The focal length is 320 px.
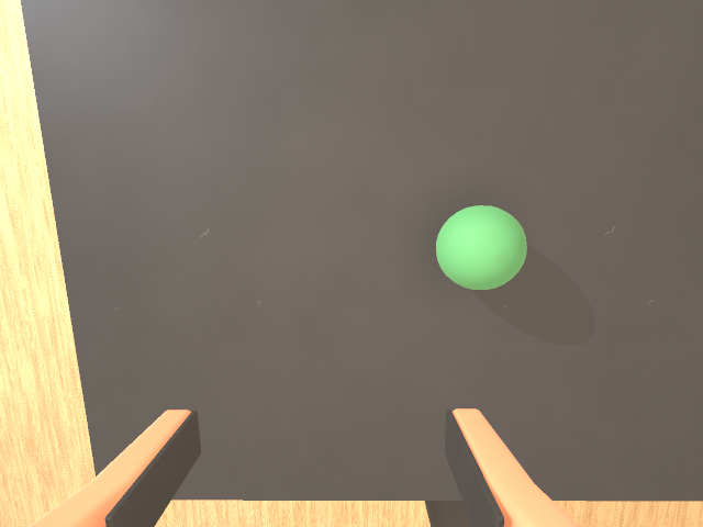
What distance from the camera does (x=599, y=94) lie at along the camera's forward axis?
22.5cm

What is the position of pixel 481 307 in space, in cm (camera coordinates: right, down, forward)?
(10.3, 3.5, 25.2)

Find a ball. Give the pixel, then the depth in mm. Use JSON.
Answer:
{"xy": [481, 247], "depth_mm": 189}

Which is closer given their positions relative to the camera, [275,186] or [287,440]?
[275,186]

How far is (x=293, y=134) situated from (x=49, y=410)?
1.458 m

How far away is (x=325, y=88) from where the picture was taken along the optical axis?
0.226 metres

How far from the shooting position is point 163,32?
221 mm

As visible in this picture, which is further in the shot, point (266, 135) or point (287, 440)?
point (287, 440)

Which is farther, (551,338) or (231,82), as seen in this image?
(551,338)

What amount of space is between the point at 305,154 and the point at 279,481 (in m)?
0.276

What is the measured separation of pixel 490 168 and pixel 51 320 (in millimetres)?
1385

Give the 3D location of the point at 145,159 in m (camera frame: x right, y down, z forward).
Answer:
(-0.152, -0.076, 0.235)

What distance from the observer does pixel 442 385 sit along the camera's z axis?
26.3 centimetres

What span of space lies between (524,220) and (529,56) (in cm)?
11.3

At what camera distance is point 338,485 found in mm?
280

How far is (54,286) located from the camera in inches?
40.55

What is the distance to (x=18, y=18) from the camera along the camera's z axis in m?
0.901

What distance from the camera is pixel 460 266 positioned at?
19.8 centimetres
